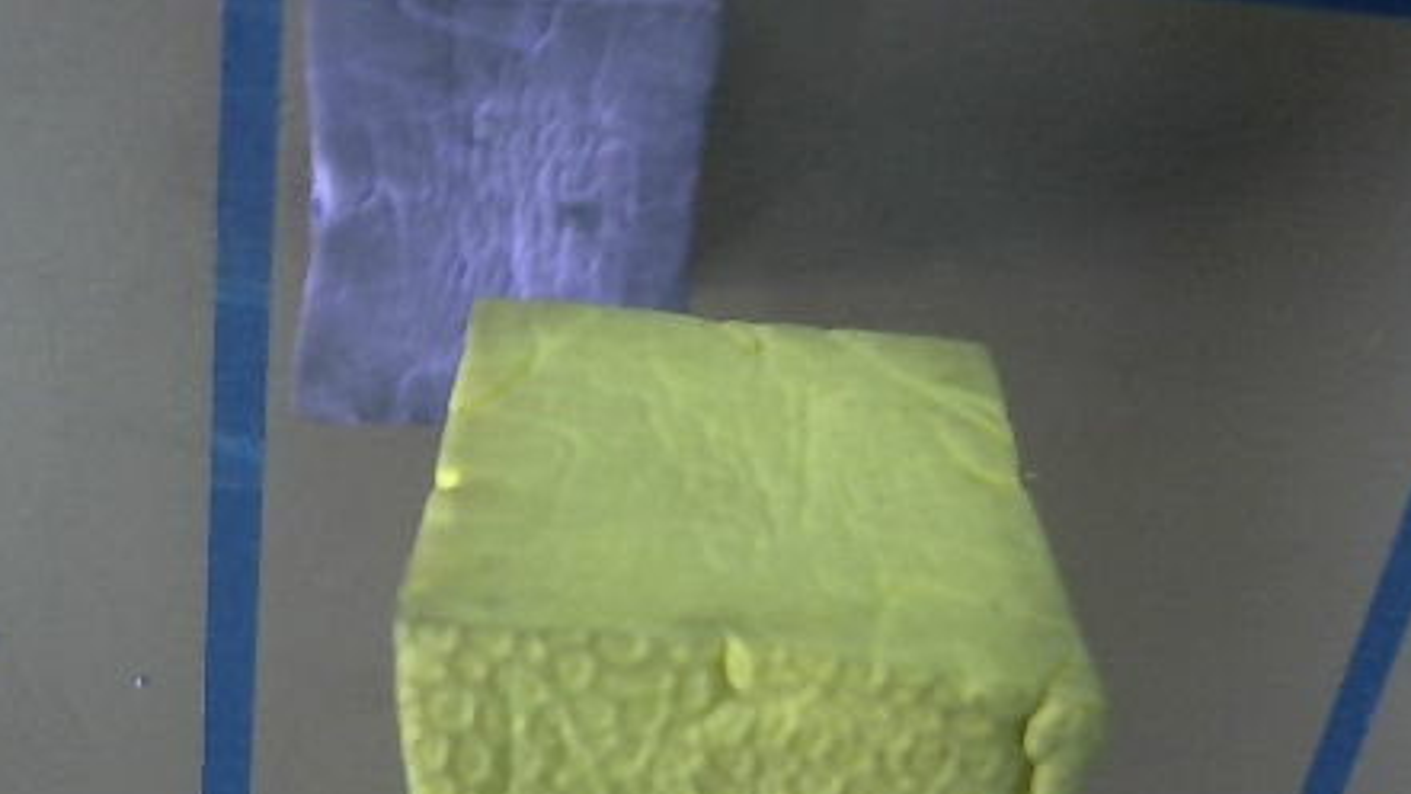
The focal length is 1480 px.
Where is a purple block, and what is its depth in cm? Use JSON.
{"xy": [507, 94], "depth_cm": 19.8}
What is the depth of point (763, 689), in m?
0.123
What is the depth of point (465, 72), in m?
0.196
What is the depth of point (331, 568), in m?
0.291
